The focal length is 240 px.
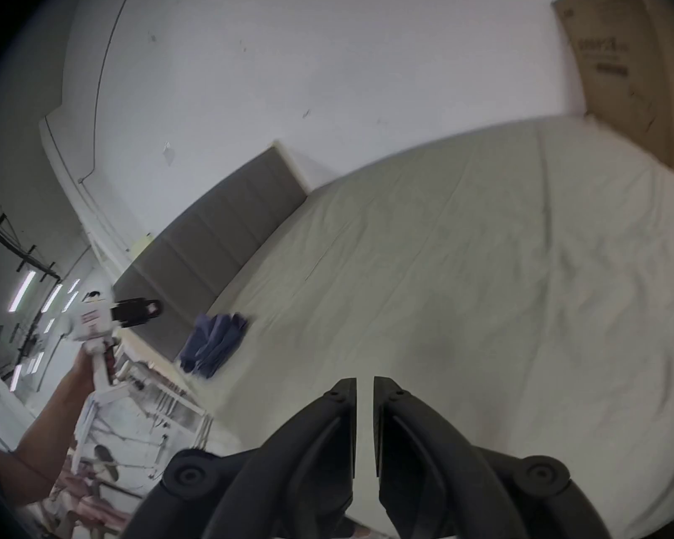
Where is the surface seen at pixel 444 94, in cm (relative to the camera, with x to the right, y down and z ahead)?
(41.9, -73.9, 74.9)

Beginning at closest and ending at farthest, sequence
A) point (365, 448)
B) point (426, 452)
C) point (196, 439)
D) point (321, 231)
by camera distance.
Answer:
point (426, 452), point (365, 448), point (321, 231), point (196, 439)

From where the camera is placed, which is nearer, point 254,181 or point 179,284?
point 179,284

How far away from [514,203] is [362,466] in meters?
0.49

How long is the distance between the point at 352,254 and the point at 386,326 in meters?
0.24

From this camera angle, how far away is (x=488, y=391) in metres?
0.18

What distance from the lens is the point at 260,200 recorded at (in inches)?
43.96

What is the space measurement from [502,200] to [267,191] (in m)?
1.06

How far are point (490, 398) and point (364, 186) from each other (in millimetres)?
825

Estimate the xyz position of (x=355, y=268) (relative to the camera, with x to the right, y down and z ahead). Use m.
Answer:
(0.038, -0.003, 0.484)

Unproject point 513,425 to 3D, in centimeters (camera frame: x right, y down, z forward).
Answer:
(16.1, 14.4, 14.6)

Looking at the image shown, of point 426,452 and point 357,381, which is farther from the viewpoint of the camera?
point 357,381

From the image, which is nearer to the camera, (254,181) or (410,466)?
(410,466)

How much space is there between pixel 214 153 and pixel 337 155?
3.235ft

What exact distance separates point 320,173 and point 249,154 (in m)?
0.53

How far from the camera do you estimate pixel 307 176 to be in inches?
53.22

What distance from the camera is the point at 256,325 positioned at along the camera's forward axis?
551 millimetres

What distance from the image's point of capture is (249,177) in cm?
107.8

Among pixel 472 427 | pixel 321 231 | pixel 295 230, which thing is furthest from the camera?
pixel 295 230

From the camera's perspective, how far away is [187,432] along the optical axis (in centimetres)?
111.3

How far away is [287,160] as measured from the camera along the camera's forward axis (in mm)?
1277

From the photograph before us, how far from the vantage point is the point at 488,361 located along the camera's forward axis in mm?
208

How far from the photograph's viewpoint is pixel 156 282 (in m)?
0.72
